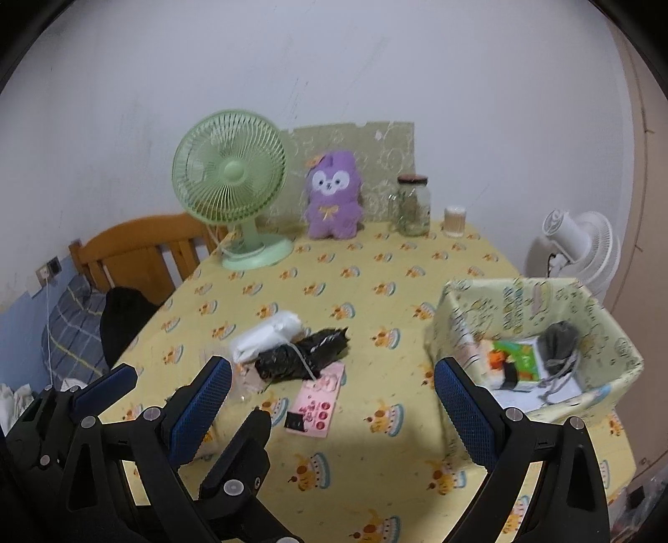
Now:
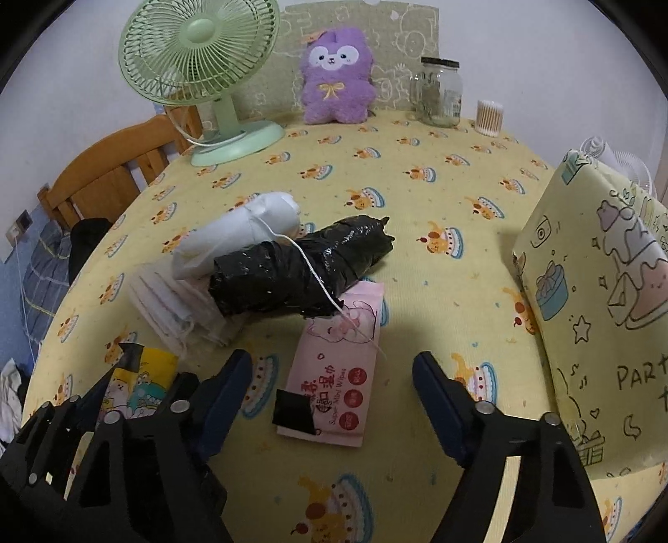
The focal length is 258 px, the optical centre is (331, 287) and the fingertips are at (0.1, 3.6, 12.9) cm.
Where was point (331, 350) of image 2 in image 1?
[314, 394]
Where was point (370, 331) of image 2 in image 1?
[334, 386]
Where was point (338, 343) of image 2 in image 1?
[318, 391]
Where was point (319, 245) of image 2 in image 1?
[309, 345]
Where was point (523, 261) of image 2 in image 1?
[430, 348]
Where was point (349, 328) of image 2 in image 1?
[324, 385]
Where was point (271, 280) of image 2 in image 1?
[286, 363]
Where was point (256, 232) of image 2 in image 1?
[279, 338]
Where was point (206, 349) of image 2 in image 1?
[250, 394]
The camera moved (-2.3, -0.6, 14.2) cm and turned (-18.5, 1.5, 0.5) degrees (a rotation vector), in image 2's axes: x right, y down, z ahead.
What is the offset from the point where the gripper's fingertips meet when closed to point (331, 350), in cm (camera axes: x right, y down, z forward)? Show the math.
Match in image 1: (314, 394)
Lens distortion: too large to triangulate
Depth by eye ≈ 12.3 cm
Right of the camera = (x − centre x) × depth / focal length = (331 − 331) × 12.3 / 258 = 0.0 cm
Down from the camera = (y − centre y) × depth / focal length = (350 − 287) × 12.3 / 258 = 3.0 cm
From the fingertips = (right, down, depth) − fingertips = (0.0, 3.0, 12.3) − (0.1, 3.6, 12.9) = (-0.1, -0.6, -0.6) cm
Between the fingers? yes
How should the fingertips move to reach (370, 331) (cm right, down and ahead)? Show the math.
Match in image 1: (334, 386)
Lens distortion: small
Without the rotation = (334, 386) rotated by (18.5, -1.5, -0.5) degrees = (328, 298)
Parallax in x = 328 − 370 = -42 px
Pixels from centre = 328 − 331 = -3 px
Depth = (focal length × move right − pixels from centre × move ahead) / parallax = (258 × (-2.3) − (-3) × 14.2) / (-42) = (-593.4 − (-42.6)) / (-42) = -550.8 / (-42) = 13.1 cm
Right of the camera = (x − centre x) × depth / focal length = (370 − 331) × 13.1 / 258 = 2.0 cm
Down from the camera = (y − centre y) × depth / focal length = (331 − 287) × 13.1 / 258 = 2.2 cm
From the fingertips = (right, down, depth) − fingertips = (2.0, 2.2, 13.1) − (0.1, 3.6, 12.9) = (1.9, -1.4, 0.2) cm
Between the fingers? maybe
